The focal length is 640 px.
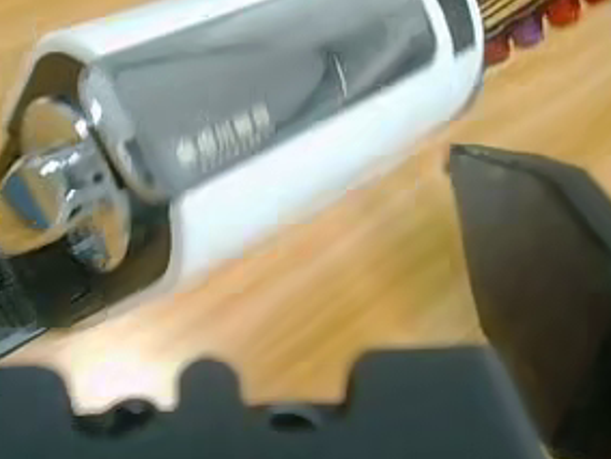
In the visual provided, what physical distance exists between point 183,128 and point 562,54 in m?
0.717

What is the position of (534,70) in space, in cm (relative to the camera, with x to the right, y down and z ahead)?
(24.9, -17.7, 76.7)

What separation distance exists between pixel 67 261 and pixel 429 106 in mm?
176

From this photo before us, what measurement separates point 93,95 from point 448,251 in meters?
0.457

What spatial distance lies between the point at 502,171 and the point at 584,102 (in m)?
0.771

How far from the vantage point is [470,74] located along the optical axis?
1.049 ft

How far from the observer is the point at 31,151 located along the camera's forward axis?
21.8cm

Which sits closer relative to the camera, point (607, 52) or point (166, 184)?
point (166, 184)

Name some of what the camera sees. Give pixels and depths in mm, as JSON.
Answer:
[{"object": "coffee machine", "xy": [239, 115], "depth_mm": 218}]

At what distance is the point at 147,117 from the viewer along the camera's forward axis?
19.4cm

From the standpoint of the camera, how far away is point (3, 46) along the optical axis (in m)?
0.396

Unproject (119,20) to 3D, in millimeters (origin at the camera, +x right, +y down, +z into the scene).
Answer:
(-62, -71, 209)

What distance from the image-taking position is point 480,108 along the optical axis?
689 mm

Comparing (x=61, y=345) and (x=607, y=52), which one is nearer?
(x=61, y=345)

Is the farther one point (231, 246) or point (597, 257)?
point (231, 246)

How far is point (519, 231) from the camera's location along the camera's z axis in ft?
0.342

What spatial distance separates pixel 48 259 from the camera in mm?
293

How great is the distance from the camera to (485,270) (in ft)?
0.376
